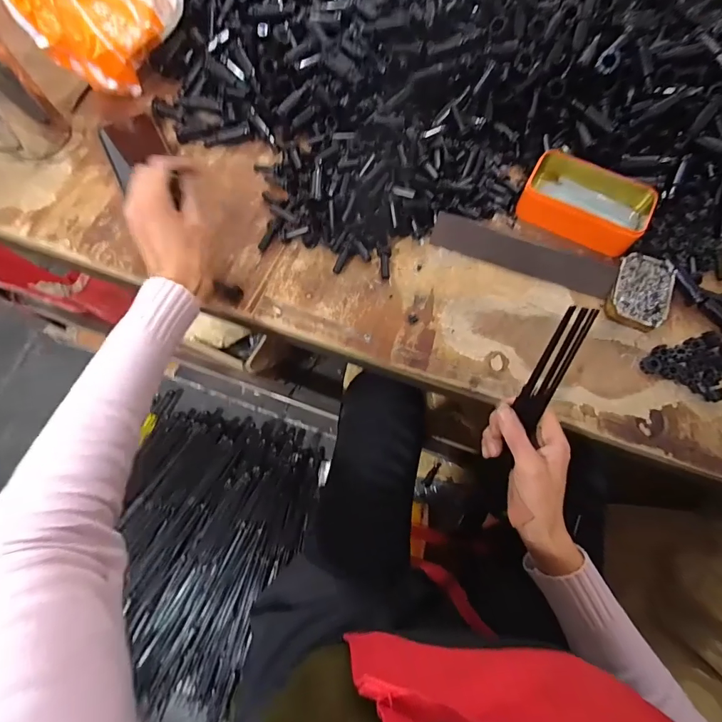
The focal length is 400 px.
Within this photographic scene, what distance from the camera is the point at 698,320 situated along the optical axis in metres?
0.436

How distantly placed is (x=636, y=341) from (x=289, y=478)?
2.761 feet

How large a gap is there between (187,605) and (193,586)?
3.6 centimetres

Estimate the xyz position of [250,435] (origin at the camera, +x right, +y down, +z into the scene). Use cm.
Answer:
(-28.3, 19.2, 107.2)

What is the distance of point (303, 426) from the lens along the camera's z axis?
1.155 meters

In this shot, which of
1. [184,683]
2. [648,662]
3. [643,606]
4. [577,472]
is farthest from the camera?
[184,683]

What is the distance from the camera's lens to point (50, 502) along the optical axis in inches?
11.64

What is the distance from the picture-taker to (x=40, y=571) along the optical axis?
26.7 centimetres

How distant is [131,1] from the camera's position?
0.483 metres

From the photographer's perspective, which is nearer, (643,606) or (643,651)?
(643,651)

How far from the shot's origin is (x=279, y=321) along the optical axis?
462 millimetres

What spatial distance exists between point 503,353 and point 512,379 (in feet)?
0.106

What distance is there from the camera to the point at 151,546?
97.2 centimetres

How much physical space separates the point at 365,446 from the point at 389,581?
15.7cm

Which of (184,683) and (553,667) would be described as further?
(184,683)

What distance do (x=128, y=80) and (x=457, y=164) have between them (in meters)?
0.467

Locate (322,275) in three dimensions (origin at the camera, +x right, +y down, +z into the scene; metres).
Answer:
(-0.044, -0.102, 0.478)

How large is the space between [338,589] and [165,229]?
427mm

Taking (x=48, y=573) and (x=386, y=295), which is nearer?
(x=48, y=573)

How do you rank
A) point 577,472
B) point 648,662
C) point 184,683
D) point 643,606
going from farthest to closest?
point 184,683
point 643,606
point 577,472
point 648,662

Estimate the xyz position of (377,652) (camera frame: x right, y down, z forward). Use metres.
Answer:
(0.012, 0.187, 0.267)

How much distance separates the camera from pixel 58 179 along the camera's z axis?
529 millimetres

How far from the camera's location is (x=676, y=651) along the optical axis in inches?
19.68
